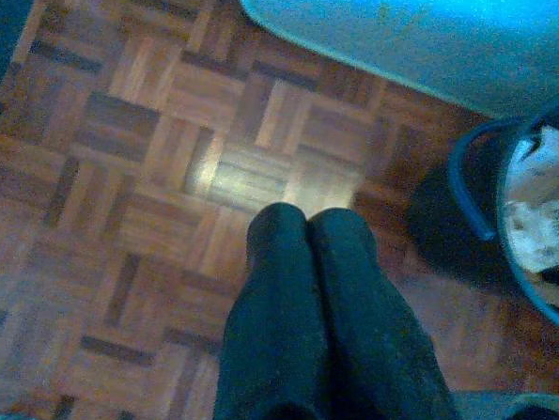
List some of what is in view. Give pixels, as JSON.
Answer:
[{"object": "bin", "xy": [510, 206]}]

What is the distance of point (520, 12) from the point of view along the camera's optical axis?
0.46 metres

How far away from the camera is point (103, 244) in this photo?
61.7 centimetres

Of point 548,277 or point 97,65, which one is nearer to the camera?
point 548,277

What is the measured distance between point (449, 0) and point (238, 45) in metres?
0.34

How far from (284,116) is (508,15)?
0.35 metres

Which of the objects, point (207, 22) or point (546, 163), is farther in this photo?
point (207, 22)

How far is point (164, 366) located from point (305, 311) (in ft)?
2.08

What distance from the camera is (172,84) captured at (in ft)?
2.11

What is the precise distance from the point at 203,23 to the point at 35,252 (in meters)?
0.48

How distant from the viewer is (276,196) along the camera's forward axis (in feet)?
2.13

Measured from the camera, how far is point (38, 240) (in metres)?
0.61

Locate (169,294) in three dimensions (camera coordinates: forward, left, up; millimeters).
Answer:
(623, 181, -139)

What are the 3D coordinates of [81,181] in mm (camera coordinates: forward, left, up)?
(619, 327, 46)

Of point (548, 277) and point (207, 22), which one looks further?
point (207, 22)

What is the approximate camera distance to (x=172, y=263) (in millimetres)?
626

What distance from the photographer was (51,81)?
62.4 cm

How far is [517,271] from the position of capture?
15.20 inches
